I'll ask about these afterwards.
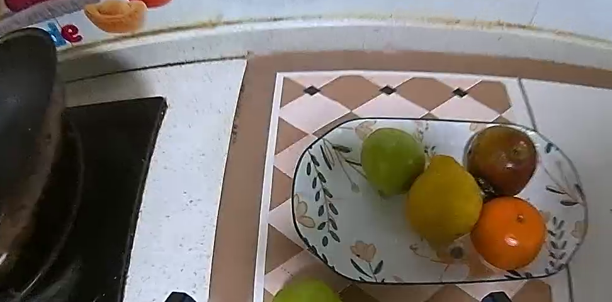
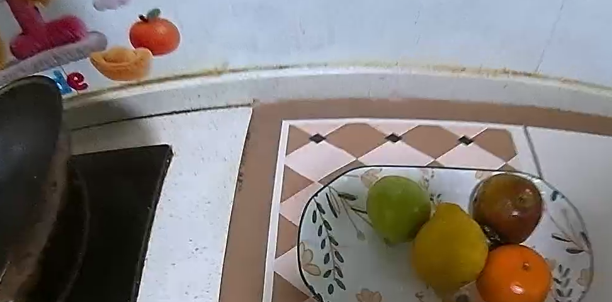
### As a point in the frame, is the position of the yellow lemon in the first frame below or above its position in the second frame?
above

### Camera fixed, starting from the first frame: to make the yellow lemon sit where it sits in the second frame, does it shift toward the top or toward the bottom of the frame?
toward the bottom

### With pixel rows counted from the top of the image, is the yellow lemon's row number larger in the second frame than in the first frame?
yes

